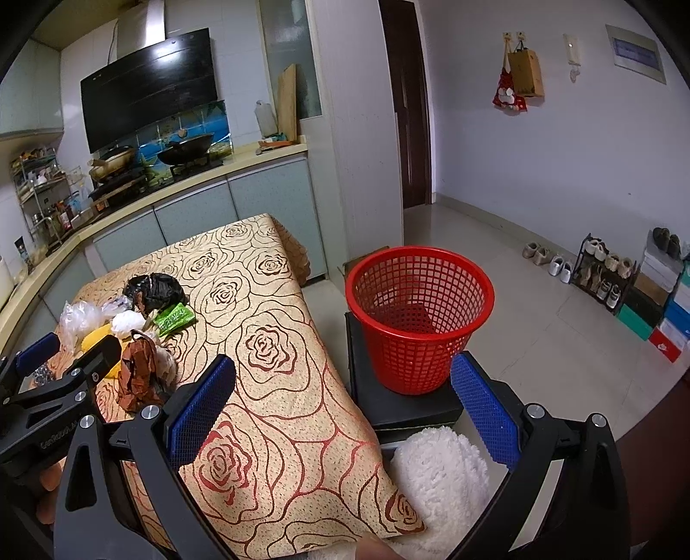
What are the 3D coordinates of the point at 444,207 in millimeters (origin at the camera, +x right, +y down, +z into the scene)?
(941, -696, 2264)

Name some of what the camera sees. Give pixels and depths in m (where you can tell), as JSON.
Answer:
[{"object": "red mesh basket", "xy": [421, 317]}, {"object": "rack", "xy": [604, 272]}, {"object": "white fluffy cloth", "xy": [440, 483], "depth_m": 0.225}]

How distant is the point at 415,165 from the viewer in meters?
2.12

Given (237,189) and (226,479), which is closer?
(226,479)

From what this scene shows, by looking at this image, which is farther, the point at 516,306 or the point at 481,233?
the point at 481,233

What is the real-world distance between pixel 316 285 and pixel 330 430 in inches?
52.33

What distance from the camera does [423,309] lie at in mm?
476

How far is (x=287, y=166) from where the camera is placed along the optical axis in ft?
3.64

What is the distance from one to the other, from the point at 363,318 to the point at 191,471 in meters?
0.25

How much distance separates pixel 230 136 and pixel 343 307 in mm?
1238

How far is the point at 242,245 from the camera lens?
0.51 metres

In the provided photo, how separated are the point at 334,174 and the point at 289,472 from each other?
995 mm

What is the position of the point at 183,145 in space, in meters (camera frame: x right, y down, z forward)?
(-0.728, -0.625, 0.929)

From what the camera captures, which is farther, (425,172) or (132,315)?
(425,172)

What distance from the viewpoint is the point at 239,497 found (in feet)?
0.48

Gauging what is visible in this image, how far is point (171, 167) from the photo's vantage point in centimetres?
108.3

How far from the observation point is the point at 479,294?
0.35 meters

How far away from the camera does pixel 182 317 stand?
1.044 ft
